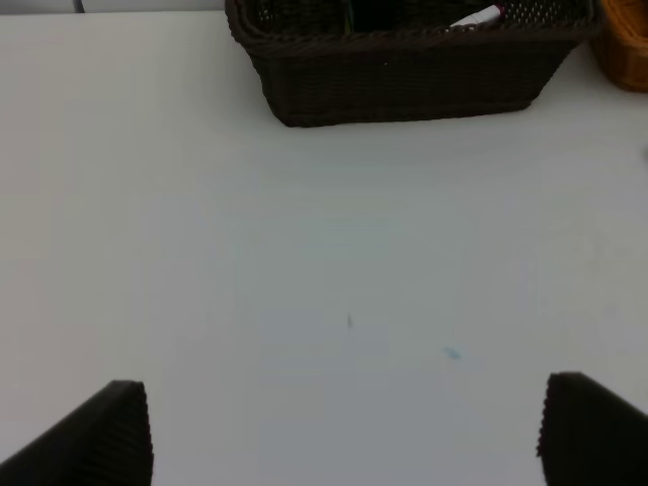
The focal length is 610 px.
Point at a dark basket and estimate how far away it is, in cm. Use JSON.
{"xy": [405, 70], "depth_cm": 48.4}
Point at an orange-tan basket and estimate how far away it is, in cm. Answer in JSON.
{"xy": [630, 39], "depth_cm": 53.1}
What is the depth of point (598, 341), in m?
0.434
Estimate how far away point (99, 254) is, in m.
0.451
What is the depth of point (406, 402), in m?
0.399
